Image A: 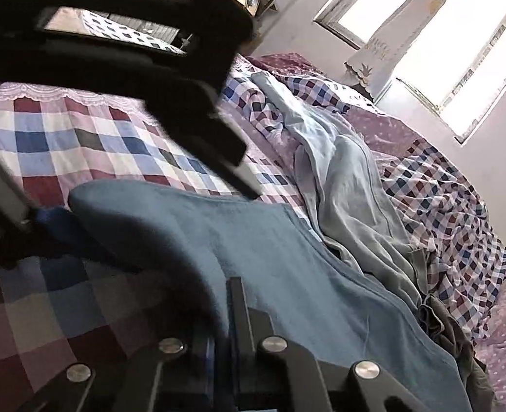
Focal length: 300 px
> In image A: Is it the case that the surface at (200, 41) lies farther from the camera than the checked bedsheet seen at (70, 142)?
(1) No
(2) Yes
(1) No
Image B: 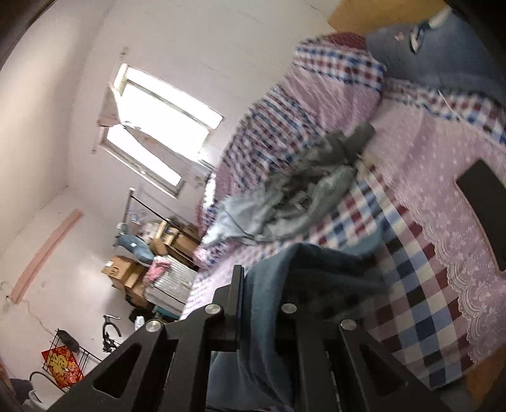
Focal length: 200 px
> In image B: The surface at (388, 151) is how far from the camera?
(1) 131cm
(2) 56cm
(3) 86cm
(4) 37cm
(4) 37cm
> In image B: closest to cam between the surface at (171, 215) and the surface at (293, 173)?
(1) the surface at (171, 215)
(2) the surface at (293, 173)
(2) the surface at (293, 173)
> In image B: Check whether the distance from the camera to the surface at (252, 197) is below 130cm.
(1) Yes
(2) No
(1) Yes
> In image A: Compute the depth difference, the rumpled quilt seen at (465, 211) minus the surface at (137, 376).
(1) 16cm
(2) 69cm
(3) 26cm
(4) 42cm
(2) 69cm
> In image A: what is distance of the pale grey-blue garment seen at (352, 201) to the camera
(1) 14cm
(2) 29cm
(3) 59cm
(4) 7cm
(3) 59cm
